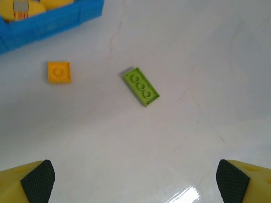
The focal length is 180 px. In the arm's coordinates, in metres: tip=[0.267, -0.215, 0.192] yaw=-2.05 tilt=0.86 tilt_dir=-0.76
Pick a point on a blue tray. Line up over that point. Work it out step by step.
Blue tray: at (40, 27)
Spot straight below the gripper: (95, 171)
Offset right in the picture: about -0.091 m
Offset up in the picture: about 0.178 m
Picture right, in the arm's axes = (cos(yaw), sin(yaw)) = (cos(-2.05), sin(-2.05)) = (-0.461, -0.887)
Picture up, in the arm's axes = (-sin(yaw), cos(yaw)) = (0.887, -0.461)
Move = offset right * picture right + offset up * picture up = -0.091 * (-0.461, -0.887) + 0.178 * (0.887, -0.461) = (0.200, -0.001) m
Target = tip + move = (0.267, -0.215) + (0.200, -0.001) = (0.467, -0.216) m
Length of the move = sqrt(0.200^2 + (-0.001)^2) = 0.200 m
Lined up before the move (within 0.02 m)? 0.200 >= 0.02, so no
